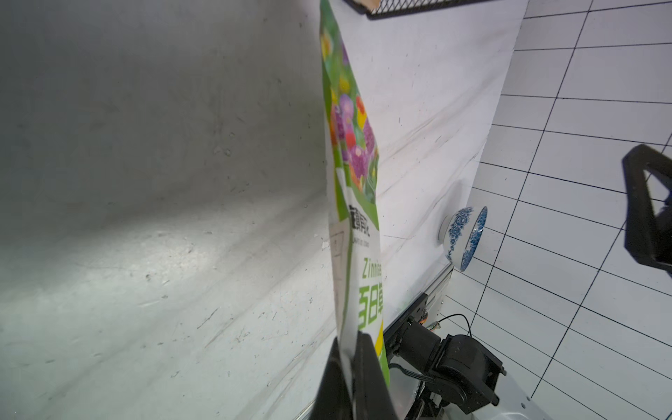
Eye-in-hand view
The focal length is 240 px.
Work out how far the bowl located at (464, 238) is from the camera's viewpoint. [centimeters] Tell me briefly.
Approximately 42.3 cm.

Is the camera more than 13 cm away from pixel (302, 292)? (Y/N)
Y

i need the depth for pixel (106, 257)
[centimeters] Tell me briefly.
Pixel (106, 257) sits about 9.0 cm away.

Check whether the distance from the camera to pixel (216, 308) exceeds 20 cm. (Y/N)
N

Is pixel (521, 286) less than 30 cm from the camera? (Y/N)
N

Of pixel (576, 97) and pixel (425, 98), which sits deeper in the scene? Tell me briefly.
I think pixel (576, 97).

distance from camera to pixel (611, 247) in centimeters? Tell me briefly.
That's 47.1 cm.

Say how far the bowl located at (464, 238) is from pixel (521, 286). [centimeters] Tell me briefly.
Around 31.0 cm, point to point.

